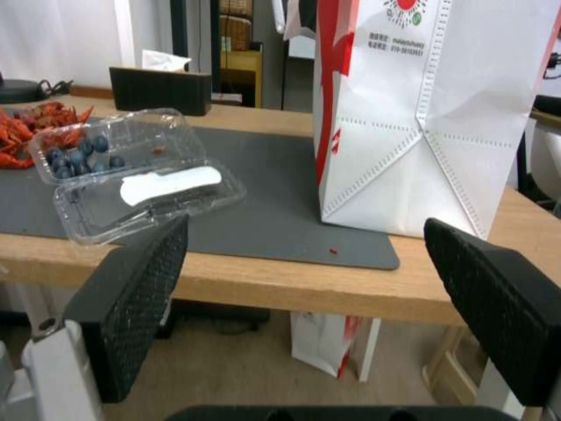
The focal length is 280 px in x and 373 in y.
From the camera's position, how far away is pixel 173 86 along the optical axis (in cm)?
73.2

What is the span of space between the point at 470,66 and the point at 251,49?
94.91 inches

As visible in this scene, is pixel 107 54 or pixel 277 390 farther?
pixel 277 390

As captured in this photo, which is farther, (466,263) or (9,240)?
(9,240)

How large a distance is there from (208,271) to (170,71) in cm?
58.0

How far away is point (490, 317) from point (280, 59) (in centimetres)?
283.6

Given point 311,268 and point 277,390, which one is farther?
point 277,390

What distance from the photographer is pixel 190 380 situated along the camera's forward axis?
3.500ft

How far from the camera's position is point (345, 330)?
105.1 centimetres

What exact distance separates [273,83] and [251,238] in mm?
2667

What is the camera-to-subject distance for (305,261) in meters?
0.303

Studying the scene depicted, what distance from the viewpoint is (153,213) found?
0.329 metres

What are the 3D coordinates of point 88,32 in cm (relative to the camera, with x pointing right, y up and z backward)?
(-54.5, 38.3, -79.0)

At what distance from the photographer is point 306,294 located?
0.911 feet

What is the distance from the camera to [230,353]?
3.825ft

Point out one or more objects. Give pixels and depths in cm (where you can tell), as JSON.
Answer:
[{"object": "clear takeout container", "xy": [111, 148]}, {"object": "takeout bag", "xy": [432, 111], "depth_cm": 33.1}]

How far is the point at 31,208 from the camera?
1.104 feet

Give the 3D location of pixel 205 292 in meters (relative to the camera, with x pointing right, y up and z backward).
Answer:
(-0.074, -0.058, -0.277)
